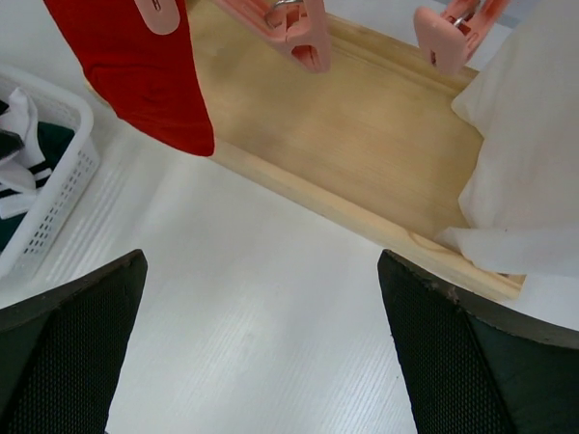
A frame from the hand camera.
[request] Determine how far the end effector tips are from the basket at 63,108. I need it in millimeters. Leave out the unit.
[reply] 402
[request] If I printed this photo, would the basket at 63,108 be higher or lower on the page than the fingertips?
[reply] higher
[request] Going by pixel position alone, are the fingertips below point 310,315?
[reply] no
